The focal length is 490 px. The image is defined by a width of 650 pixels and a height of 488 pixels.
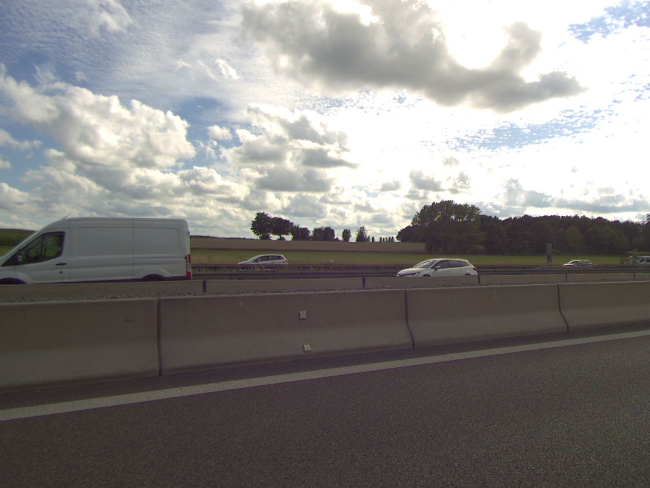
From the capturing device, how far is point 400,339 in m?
7.06

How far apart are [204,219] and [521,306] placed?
379 inches

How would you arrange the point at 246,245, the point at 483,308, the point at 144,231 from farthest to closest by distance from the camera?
the point at 246,245
the point at 144,231
the point at 483,308

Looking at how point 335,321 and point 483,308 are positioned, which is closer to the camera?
point 335,321

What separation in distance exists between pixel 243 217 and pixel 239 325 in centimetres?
943

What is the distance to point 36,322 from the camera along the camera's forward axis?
523cm

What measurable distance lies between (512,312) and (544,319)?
0.74 meters

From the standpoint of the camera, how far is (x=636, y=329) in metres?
8.55

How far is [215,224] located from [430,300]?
896 cm

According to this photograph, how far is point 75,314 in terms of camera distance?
212 inches

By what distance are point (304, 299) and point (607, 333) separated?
17.8 ft

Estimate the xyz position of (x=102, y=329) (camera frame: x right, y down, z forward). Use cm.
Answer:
(-241, 89, 548)

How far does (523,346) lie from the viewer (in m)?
6.98

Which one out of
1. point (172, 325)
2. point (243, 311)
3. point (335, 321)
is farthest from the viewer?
point (335, 321)

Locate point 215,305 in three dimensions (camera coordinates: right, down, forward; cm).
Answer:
(-133, 72, 604)

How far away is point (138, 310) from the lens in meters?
5.65

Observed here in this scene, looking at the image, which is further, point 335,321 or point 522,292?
point 522,292

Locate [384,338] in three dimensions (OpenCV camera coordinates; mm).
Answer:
(857, 1294, 6942)

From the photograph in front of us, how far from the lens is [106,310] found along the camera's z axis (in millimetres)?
5499

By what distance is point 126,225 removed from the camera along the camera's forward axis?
14.2 metres

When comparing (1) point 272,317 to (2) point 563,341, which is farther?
(2) point 563,341

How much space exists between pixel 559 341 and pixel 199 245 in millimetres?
10377

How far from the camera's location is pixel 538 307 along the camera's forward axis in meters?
8.61
